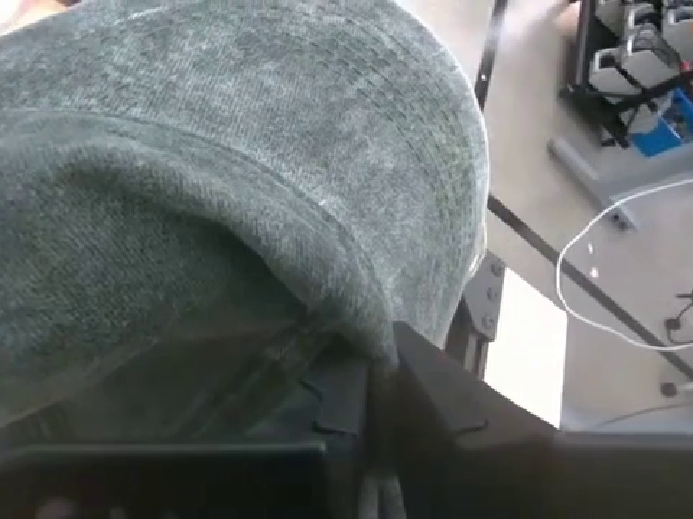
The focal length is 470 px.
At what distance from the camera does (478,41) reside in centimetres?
219.2

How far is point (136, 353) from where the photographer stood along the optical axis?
0.09 m

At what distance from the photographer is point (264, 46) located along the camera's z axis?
0.351ft

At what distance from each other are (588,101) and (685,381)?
152.6cm

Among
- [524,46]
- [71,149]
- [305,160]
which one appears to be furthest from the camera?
[524,46]

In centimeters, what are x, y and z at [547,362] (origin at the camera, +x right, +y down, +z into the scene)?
(16.2, 8.3, 38.0)

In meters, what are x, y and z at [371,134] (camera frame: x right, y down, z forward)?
(0.006, -0.030, 0.112)

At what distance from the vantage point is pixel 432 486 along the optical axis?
0.07 m

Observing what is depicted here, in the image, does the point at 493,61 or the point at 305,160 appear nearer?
the point at 305,160

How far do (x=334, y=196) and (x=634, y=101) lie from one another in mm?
2838

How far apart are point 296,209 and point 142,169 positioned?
0.03 metres

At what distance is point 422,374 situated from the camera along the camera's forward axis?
7.8 centimetres

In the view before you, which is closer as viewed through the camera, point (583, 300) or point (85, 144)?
point (85, 144)

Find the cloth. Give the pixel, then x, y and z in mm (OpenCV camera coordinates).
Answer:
(350, 339), at (1, 15, 89)

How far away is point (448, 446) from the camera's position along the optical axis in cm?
6.4

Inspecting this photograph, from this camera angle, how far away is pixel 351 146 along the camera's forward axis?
10.9 cm

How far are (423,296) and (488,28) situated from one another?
2.52 metres

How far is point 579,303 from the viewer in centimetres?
206.7

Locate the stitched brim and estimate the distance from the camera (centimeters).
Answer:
[234,159], 9.3 centimeters
